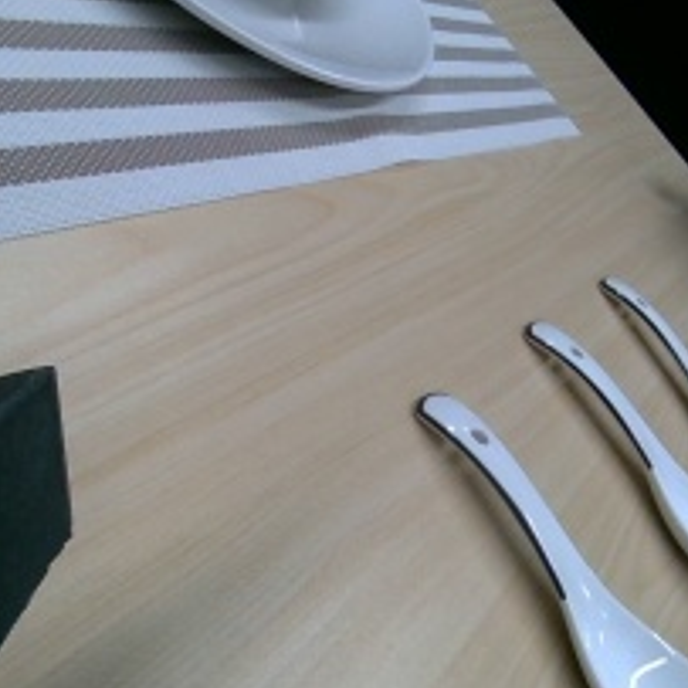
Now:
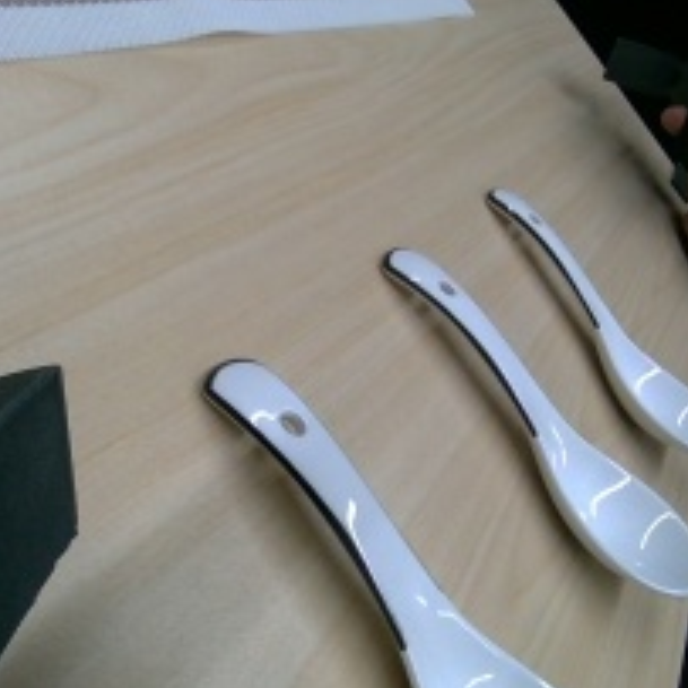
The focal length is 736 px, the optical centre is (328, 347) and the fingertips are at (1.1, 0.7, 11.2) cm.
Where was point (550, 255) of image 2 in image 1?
[655, 331]
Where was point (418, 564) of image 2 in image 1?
[571, 542]
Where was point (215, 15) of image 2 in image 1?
[399, 148]
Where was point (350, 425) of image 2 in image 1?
[515, 444]
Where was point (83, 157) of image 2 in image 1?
[329, 252]
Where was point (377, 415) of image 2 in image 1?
[530, 441]
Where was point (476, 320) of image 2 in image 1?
[599, 376]
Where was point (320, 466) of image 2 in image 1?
[499, 465]
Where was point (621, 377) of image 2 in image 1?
out of view
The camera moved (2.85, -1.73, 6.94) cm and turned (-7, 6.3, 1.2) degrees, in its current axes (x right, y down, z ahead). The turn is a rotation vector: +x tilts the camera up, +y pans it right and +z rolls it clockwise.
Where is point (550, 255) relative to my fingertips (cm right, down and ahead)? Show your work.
Match in image 1: (655, 331)
Lens distortion: small
Without the rotation = (655, 331) rotated by (7, -6.3, -1.2) degrees = (564, 237)
Disparity in y = 237 - 255 = -18 px
Pixels from centre = 237 - 347 = -110 px
Depth = (focal length * move down - pixels from centre * move ahead) / disparity = (736 * (-1.73) - (-110) * 6.94) / (-18) = (-1273.28 - (-763.4)) / (-18) = -509.88 / (-18) = 28.3 cm
Right of the camera = (x - centre x) * depth / focal length = (550 - 328) * 28.3 / 736 = 8.5 cm
Down from the camera = (y - centre y) * depth / focal length = (255 - 347) * 28.3 / 736 = -3.5 cm
From the fingertips = (right, down, depth) - fingertips = (8.5, -3.5, 28.3) - (1.1, 0.7, 11.2) = (7.4, -4.2, 17.1) cm
Between the fingers? no
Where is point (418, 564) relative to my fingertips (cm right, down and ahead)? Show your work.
Match in image 1: (571, 542)
Lens distortion: small
Without the rotation = (571, 542) rotated by (7, -6.3, -1.2) degrees = (482, 440)
Disparity in y = 440 - 564 = -124 px
Pixels from centre = 440 - 347 = 93 px
Depth = (focal length * move down - pixels from centre * move ahead) / disparity = (736 * (-1.73) - 93 * 6.94) / (-124) = (-1273.28 - 645.42) / (-124) = -1918.7 / (-124) = 15.5 cm
Right of the camera = (x - centre x) * depth / focal length = (418 - 328) * 15.5 / 736 = 1.9 cm
Down from the camera = (y - centre y) * depth / focal length = (564 - 347) * 15.5 / 736 = 4.6 cm
From the fingertips = (right, down, depth) - fingertips = (1.9, 4.6, 15.5) - (1.1, 0.7, 11.2) = (0.8, 3.9, 4.3) cm
Between the fingers? no
